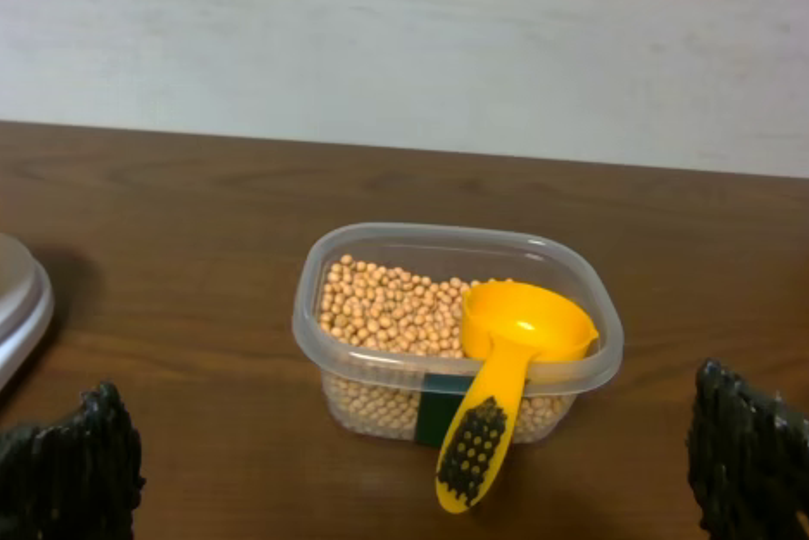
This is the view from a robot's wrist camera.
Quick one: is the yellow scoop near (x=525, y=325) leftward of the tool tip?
No.
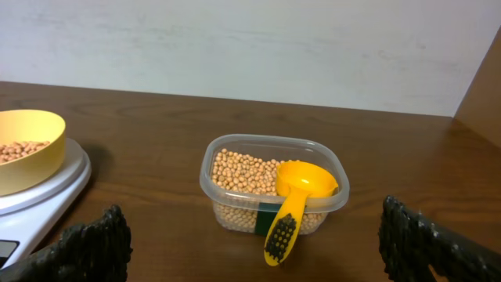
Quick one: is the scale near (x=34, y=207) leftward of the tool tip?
Yes.
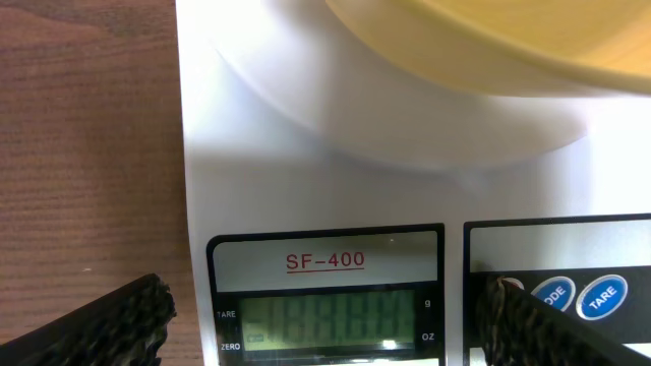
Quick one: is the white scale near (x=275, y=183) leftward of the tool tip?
Yes.
